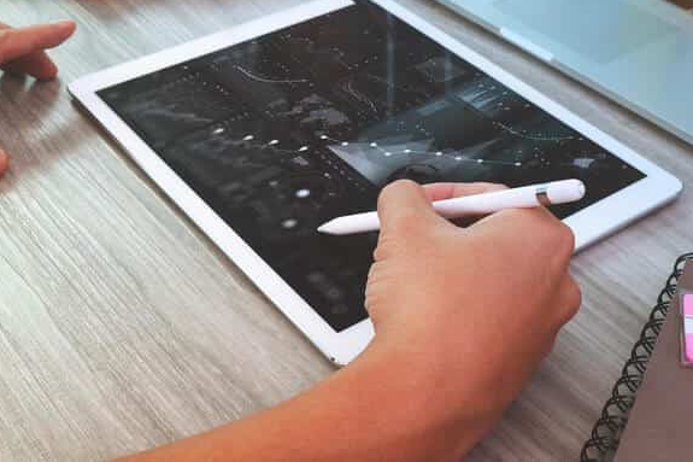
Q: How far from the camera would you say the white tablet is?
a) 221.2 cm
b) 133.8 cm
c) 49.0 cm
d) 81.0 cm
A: d
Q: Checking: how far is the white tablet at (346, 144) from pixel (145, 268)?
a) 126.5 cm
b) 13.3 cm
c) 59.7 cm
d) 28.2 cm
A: b
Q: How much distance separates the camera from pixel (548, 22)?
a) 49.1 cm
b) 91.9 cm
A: b
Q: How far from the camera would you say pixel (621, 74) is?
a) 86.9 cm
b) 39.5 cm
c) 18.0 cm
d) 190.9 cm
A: a
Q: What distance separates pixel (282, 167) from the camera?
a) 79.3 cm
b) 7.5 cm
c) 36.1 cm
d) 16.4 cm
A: a
